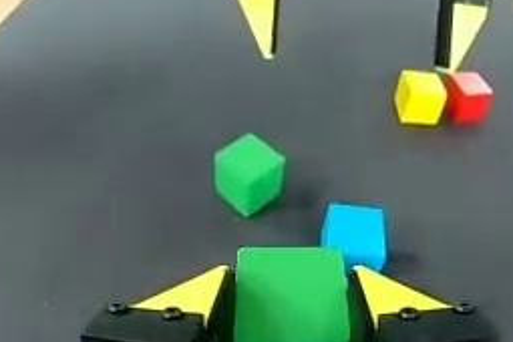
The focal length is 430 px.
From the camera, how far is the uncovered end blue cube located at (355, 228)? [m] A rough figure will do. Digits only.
0.21
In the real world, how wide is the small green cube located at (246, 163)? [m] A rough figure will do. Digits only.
0.04
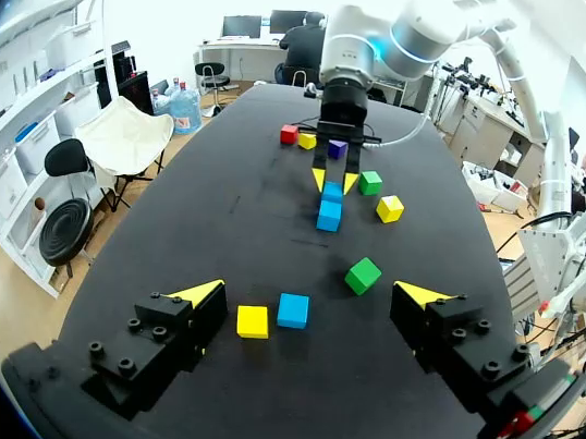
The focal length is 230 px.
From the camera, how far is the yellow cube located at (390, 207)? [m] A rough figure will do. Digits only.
0.34
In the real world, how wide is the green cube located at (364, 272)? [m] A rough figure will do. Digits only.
0.04
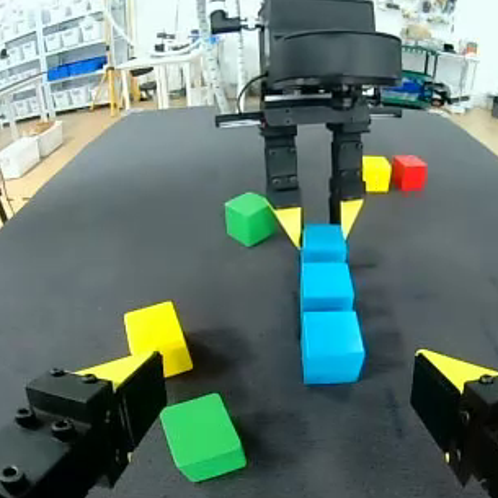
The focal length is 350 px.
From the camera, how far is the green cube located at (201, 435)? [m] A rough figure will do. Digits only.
0.12
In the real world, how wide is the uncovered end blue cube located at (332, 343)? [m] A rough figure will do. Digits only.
0.03
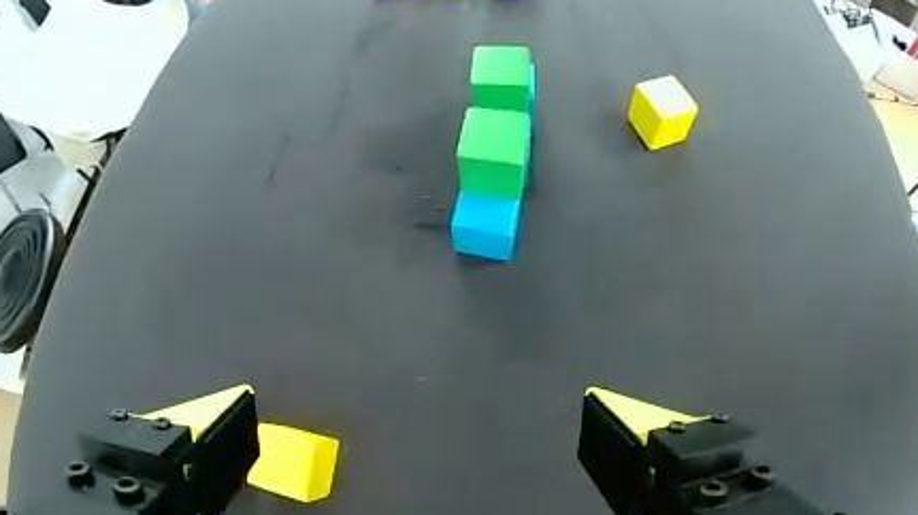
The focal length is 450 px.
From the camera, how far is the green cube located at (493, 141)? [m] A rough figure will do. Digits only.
0.20
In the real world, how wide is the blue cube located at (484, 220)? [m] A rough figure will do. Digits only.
0.03
